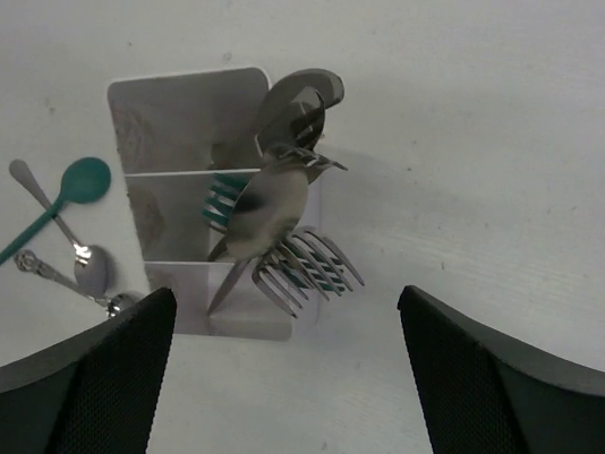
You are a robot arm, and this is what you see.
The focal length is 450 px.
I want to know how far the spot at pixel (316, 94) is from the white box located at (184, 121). ~0.13 meters
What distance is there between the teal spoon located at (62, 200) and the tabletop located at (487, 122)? ~0.36 meters
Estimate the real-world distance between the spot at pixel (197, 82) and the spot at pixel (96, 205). ~0.21 meters
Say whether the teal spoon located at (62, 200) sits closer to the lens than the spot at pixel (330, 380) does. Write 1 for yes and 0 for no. 0
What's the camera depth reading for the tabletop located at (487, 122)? ~0.32 meters
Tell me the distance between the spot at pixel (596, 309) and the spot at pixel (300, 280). ~0.21 meters
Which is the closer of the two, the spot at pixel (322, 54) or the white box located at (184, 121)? the white box located at (184, 121)
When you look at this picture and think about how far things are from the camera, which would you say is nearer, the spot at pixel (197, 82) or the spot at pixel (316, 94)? the spot at pixel (316, 94)
